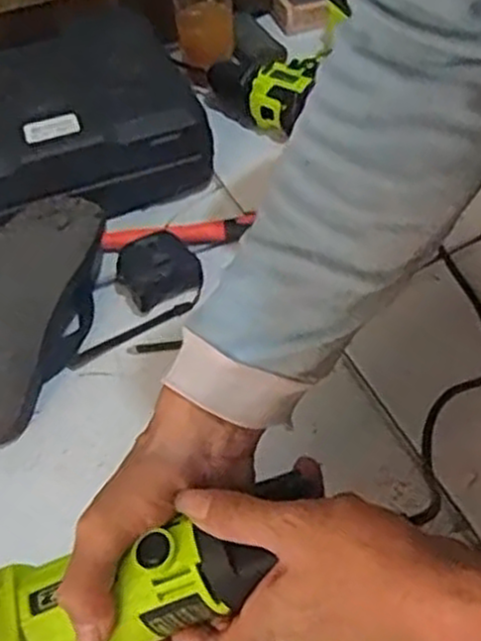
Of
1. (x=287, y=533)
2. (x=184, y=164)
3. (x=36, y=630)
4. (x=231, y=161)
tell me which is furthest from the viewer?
(x=231, y=161)

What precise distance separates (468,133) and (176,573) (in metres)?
0.255

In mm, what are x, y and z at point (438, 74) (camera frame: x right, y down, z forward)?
(92, -112, 379)

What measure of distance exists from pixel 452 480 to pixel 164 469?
273 millimetres

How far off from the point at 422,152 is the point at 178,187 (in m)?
0.448

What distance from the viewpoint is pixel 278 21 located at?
40.72 inches

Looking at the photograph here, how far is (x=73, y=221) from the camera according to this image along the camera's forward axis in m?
0.701

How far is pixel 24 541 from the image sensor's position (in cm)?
57.4

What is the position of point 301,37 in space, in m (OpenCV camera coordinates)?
(0.076, -0.341, 1.010)

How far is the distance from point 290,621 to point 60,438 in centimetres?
32.6

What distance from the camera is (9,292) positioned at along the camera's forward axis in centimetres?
67.4

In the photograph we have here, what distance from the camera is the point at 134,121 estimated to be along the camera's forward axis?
766 mm

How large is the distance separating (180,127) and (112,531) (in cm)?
48.7

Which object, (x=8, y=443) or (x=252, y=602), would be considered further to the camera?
(x=8, y=443)

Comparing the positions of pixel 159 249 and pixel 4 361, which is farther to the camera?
pixel 159 249

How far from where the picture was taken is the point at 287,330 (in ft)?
1.314

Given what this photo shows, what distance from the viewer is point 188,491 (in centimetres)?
38.6

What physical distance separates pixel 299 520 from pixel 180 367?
0.362 feet

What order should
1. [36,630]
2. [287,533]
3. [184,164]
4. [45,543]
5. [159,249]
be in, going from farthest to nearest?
[184,164] > [159,249] > [45,543] > [36,630] > [287,533]

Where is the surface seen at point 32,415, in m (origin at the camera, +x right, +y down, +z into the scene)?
(-0.169, 0.078, 0.633)

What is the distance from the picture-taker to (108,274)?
74.2 centimetres

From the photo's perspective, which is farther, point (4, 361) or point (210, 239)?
point (210, 239)

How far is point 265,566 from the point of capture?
0.369 metres
